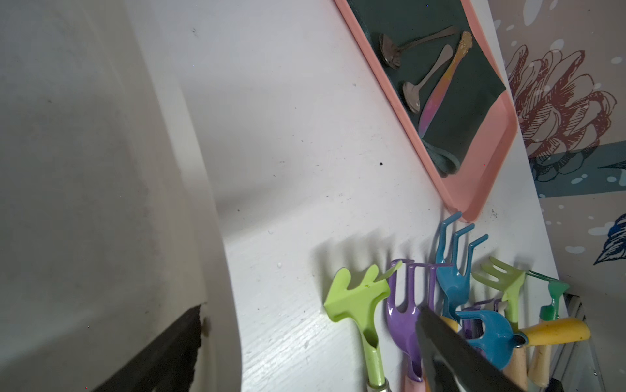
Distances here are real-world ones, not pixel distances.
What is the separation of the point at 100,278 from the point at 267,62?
0.177 m

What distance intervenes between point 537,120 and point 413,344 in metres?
0.533

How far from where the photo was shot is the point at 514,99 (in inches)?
19.03

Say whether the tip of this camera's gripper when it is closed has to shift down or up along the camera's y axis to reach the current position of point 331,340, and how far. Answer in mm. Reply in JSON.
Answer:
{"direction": "down", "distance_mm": 66}

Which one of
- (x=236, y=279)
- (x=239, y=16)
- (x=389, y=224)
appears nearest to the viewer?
(x=236, y=279)

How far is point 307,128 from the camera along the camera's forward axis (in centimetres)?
19.5

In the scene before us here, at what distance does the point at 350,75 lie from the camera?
22.7cm

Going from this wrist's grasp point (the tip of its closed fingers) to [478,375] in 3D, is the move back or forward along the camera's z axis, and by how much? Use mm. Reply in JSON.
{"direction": "back", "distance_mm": 34}

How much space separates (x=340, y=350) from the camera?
187mm

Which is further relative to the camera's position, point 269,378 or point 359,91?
point 359,91

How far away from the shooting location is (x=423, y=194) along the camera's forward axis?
10.37 inches

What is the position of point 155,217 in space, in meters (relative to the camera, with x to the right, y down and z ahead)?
(-0.093, 0.015, 0.133)

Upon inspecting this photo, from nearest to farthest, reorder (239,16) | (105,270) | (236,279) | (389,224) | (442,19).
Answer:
(105,270)
(236,279)
(239,16)
(389,224)
(442,19)

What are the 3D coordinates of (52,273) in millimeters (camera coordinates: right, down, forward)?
(-129, 39, 110)

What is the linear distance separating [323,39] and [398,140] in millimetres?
128

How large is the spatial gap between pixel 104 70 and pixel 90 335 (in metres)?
0.139

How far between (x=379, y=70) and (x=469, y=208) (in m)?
0.215

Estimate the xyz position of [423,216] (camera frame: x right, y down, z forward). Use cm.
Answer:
(13.4, 2.7, 25.9)

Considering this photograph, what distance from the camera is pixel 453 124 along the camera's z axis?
0.290 meters

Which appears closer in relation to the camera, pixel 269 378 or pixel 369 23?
pixel 269 378

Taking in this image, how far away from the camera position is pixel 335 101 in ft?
0.703

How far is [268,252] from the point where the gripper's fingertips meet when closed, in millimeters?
78

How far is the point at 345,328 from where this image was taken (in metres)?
0.191

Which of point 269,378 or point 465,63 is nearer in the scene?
point 269,378

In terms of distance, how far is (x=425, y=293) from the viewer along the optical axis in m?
0.245

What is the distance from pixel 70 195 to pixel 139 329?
78 mm

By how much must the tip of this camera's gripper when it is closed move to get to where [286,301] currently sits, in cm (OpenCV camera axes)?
(-1.8, 2.8, 7.4)
